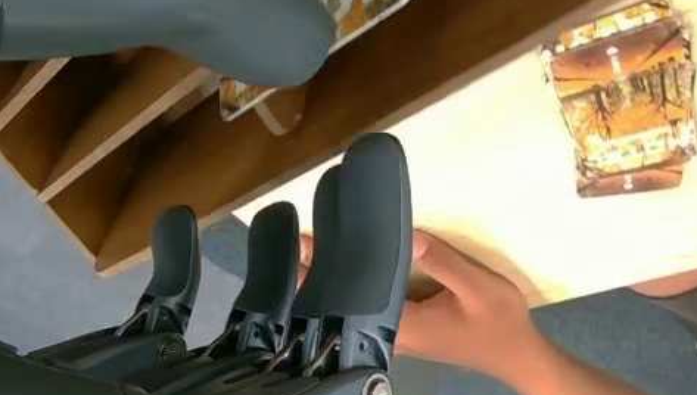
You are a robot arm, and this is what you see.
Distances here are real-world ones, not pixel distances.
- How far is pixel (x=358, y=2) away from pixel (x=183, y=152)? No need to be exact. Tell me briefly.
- Best guess: 12 cm.
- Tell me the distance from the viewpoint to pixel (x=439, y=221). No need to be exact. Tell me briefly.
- 41 cm, roughly.
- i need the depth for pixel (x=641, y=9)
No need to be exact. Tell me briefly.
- 27 cm or so.
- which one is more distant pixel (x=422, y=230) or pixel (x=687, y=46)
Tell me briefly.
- Pixel (x=422, y=230) is more distant.
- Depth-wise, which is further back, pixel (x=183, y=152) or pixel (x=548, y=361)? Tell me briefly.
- Pixel (x=548, y=361) is further away.
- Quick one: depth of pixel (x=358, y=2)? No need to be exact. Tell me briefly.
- About 13 cm from the camera.
